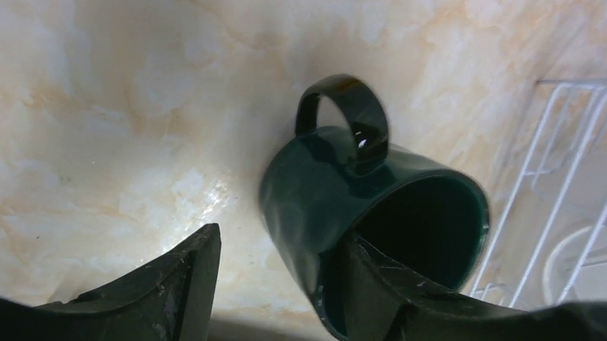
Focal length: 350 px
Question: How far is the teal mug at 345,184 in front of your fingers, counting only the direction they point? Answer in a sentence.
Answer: That'd be 0.8 cm.

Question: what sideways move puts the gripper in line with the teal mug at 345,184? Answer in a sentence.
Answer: It comes to 2.8 cm to the right.

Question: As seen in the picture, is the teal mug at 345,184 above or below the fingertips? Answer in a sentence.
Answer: In the picture, the teal mug at 345,184 is above the fingertips.

